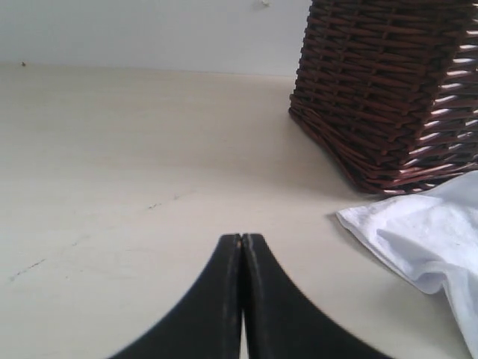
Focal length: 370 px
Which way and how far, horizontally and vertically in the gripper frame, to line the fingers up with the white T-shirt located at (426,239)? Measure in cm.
Aligning the claw with the white T-shirt located at (426,239) in the end effector's frame takes 18.4 centimetres right and 12.7 centimetres down.
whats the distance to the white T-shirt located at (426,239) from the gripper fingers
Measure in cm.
The fingertips are 31.1 centimetres from the white T-shirt located at (426,239).
